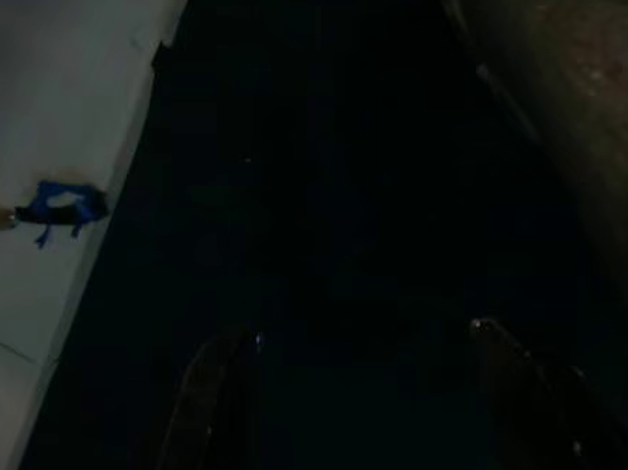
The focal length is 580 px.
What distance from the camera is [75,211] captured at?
24.47 inches

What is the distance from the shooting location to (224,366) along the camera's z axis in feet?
0.287

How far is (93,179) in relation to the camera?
615 mm

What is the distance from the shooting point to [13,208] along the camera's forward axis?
639 millimetres

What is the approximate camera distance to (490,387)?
4.15 inches

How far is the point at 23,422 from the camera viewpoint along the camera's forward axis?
2.348ft

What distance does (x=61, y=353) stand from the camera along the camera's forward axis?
2.185ft

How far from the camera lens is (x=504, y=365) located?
98mm

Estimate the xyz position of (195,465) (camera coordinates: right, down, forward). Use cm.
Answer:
(-1.5, 2.9, 7.1)

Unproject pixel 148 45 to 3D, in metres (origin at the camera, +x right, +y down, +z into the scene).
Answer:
(-0.163, -0.186, 0.568)

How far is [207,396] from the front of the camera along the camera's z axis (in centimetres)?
8.1
